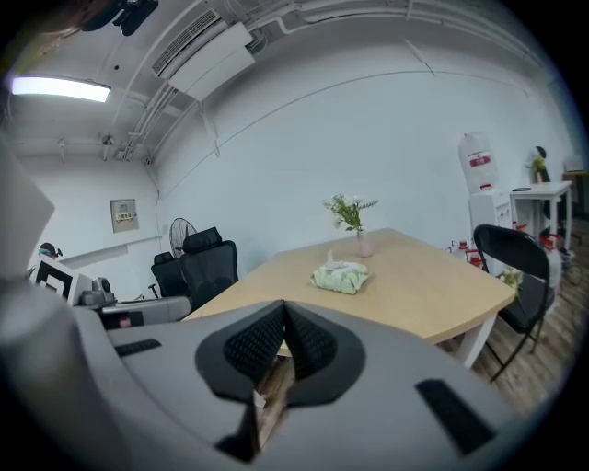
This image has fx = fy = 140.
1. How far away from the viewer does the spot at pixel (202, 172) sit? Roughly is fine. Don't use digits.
One hundred fifty-seven centimetres
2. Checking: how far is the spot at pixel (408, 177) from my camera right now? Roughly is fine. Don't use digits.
Eighty-five centimetres
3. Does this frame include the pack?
Yes
